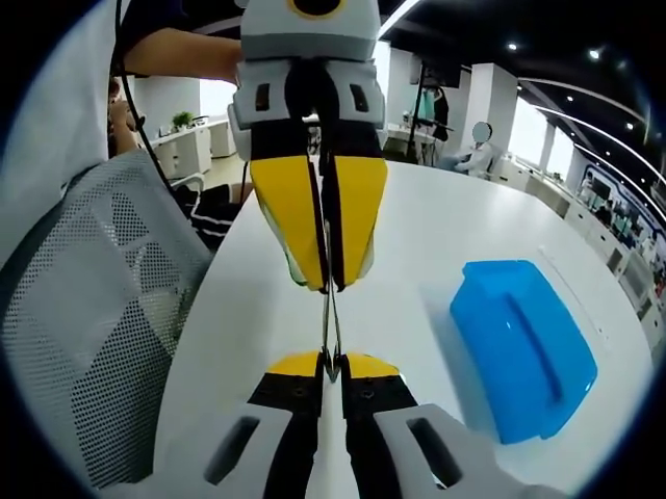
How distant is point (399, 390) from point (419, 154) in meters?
2.412

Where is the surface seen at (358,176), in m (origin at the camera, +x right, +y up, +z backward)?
(0.009, 0.028, -0.076)

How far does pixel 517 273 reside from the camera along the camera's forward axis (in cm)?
18.8

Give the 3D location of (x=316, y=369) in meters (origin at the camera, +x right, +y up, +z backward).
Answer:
(-0.008, -0.050, -0.085)

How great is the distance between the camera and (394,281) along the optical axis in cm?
22.3

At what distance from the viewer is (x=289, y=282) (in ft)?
0.693

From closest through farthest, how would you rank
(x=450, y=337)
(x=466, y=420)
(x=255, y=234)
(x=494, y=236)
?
1. (x=466, y=420)
2. (x=450, y=337)
3. (x=255, y=234)
4. (x=494, y=236)

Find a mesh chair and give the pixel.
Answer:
(94, 344)

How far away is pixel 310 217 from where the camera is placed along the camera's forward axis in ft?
0.233

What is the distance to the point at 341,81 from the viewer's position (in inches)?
3.52

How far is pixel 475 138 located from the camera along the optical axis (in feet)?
5.916

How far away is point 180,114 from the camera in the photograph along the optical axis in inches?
88.09

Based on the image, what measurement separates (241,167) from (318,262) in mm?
3347

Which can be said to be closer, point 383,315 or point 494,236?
point 383,315

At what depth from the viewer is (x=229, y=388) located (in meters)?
0.122

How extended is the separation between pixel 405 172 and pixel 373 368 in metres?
0.590

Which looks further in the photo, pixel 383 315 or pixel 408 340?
pixel 383 315

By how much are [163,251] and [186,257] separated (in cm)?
2.9
